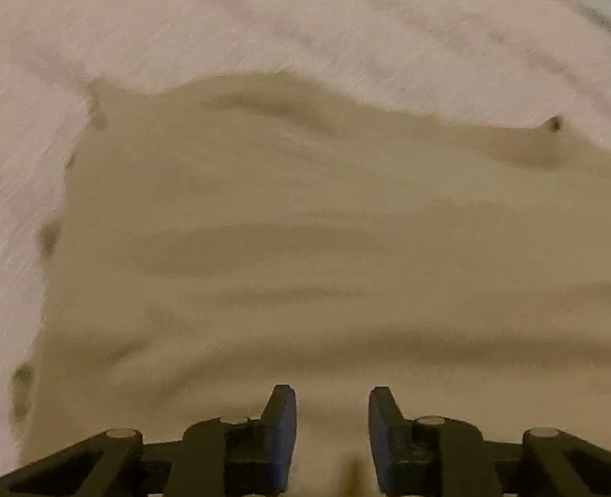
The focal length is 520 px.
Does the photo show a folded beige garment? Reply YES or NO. YES.
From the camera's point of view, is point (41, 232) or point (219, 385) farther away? point (41, 232)
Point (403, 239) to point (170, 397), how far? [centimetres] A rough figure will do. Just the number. 15
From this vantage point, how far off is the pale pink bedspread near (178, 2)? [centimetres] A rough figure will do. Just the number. 39
